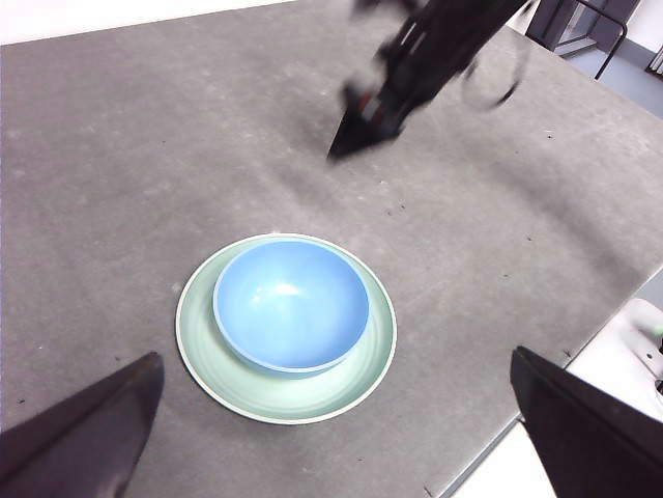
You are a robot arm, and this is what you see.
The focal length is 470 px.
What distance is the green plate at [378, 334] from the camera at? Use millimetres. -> The green plate at [378, 334] appears at a camera distance of 456 millimetres.
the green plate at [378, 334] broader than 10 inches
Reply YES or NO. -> NO.
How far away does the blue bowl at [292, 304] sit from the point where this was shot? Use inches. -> The z-distance from the camera to the blue bowl at [292, 304] is 18.2 inches.
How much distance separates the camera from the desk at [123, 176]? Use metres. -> Seen from the camera, the desk at [123, 176] lies at a depth of 0.539 metres.
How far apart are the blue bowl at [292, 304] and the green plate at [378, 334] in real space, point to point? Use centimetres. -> Straight-line distance, the blue bowl at [292, 304] to the green plate at [378, 334]: 8.9 centimetres.
